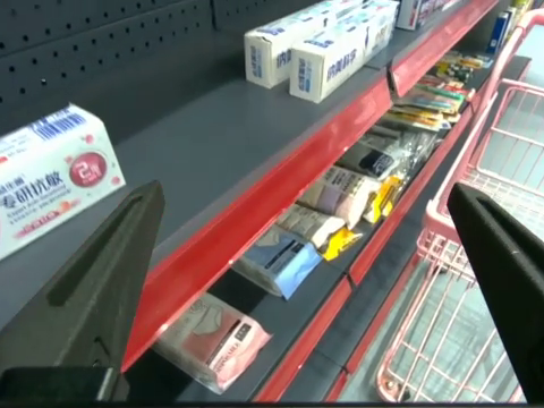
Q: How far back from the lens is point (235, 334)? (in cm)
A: Looks like 60.8 cm.
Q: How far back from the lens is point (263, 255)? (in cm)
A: Looks like 72.2 cm.
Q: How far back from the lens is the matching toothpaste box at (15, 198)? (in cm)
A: Looks like 24.4 cm.
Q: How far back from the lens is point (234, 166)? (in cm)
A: Looks like 31.2 cm.
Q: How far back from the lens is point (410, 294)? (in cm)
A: Looks like 127.0 cm.
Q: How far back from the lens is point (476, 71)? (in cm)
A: Looks like 136.6 cm.
